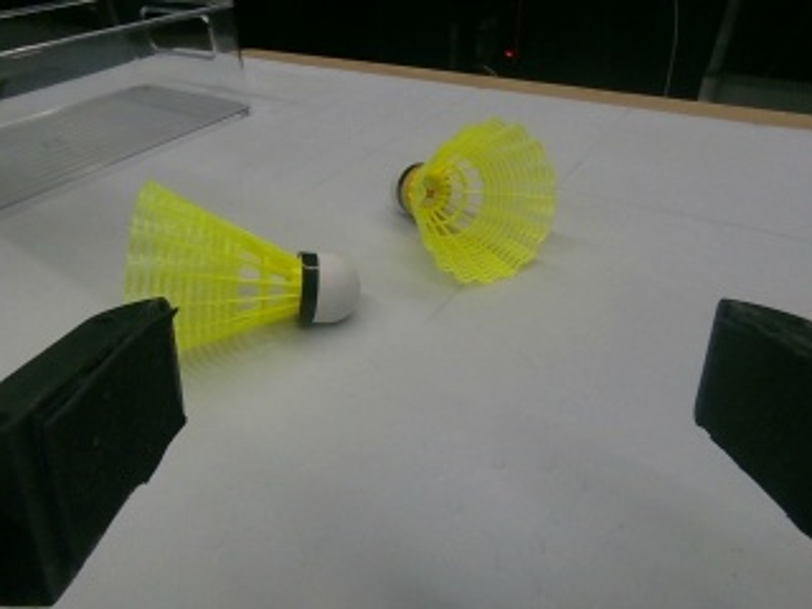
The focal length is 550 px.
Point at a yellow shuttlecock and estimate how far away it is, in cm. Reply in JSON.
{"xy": [478, 196], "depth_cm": 25.5}
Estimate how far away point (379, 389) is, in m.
0.187
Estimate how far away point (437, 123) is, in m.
0.387
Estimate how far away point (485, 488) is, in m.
0.155
